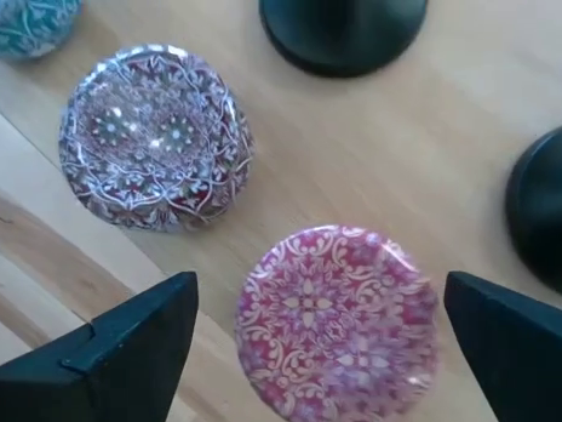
Could you tell me how far to the left or right the red patterned dome at (336, 321) is from the fingers? Report lengths in mm.

Looks like 2 millimetres to the right.

From where this photo was taken, how far away is the red patterned dome at (336, 321)? Report lengths in mm.

It's roughly 112 millimetres from the lens.

Along the gripper frame's vertical axis, how far is the red patterned dome at (336, 321) from where the gripper points? Report lengths in mm.

Roughly 11 millimetres down.

